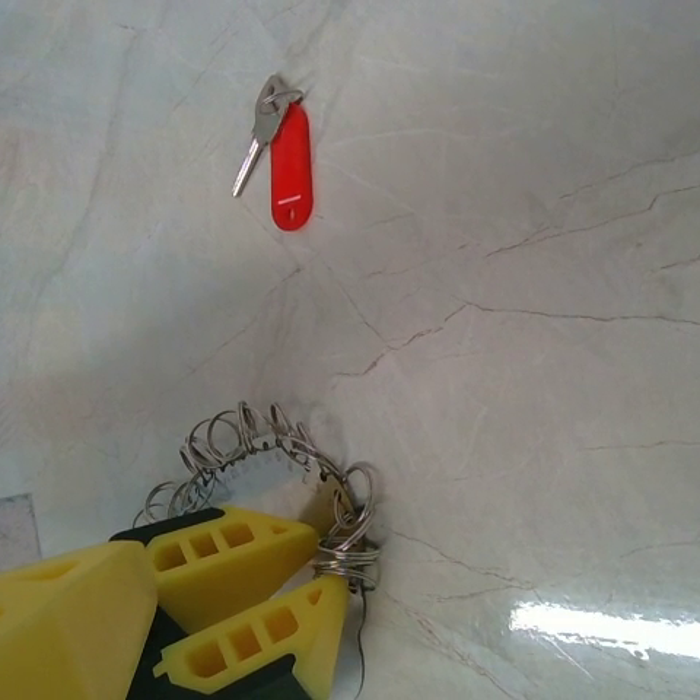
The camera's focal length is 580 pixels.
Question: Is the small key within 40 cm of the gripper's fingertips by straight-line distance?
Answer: Yep.

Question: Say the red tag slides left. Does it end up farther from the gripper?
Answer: Yep.

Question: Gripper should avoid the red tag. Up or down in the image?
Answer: down

